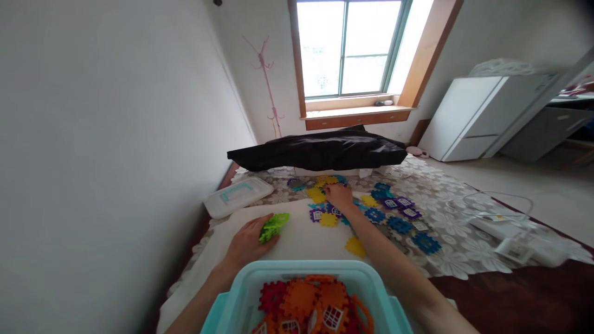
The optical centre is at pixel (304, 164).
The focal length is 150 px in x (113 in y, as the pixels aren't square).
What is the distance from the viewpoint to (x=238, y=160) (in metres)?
0.620

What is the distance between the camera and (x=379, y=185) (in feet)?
1.973

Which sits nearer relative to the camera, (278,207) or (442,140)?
(278,207)

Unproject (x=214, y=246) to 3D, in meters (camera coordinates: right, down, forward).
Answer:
(-0.247, 0.301, 0.405)

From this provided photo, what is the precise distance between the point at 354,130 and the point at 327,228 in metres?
0.549

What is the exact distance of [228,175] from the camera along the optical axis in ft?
2.499

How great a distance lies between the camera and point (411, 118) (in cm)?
229.3

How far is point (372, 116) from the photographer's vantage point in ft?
6.573

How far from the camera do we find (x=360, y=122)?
2.010 metres

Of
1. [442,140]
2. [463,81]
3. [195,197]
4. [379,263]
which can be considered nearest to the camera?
[379,263]

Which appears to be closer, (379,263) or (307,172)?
(379,263)

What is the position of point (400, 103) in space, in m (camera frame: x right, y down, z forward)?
(1.457, -1.224, 2.218)

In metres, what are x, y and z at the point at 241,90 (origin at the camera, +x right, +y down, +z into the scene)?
(-0.591, -0.927, 1.385)

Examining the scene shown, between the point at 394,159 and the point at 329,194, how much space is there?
307 millimetres

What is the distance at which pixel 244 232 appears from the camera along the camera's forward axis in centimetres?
38.4

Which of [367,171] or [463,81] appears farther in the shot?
[463,81]

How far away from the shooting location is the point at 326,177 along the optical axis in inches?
26.07

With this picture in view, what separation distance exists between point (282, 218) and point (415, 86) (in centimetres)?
259.0

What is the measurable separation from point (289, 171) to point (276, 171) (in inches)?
2.78

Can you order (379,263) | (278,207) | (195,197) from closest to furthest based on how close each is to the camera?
(379,263), (278,207), (195,197)

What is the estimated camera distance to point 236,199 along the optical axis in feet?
1.867

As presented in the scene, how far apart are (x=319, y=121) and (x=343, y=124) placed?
353 mm

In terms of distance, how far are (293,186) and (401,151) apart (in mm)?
455
